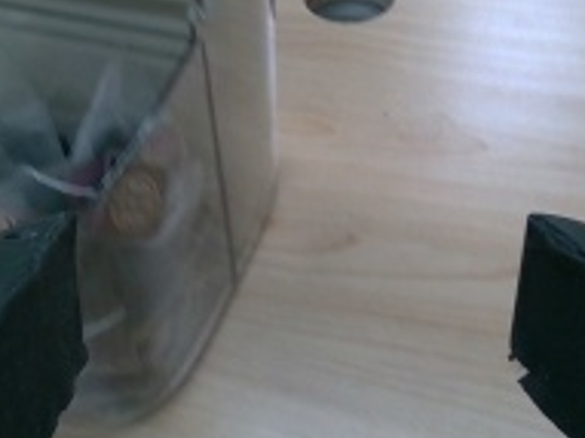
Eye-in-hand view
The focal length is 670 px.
Input: distance the surface at (528, 200) and the surface at (347, 81)
Use meters. A rough figure will do. Digits only.
Output: 0.10
Input: Please compare the surface at (445, 90) and the surface at (528, 200) and say which is nearer to the camera.
Output: surface at (528, 200)
Input: Camera distance of the surface at (44, 13) (meters)? A rough figure will do. Digits only.
Output: 0.18
Input: From this vantage point, how far off is the surface at (313, 169) (meters)? A rough figure will do. Digits only.
Output: 0.29
Input: how much further back is the surface at (347, 81) compared to the surface at (225, 93)
Use meters. A rough figure will do. Digits only.
Output: 0.13
Input: how far is the surface at (313, 169) from the surface at (225, 93) in real life
Use meters. A rough figure will do. Digits only.
Output: 0.10
Input: What distance separates the surface at (427, 228) from the camera (meters)? A rough figure will do. Digits only.
Output: 0.27
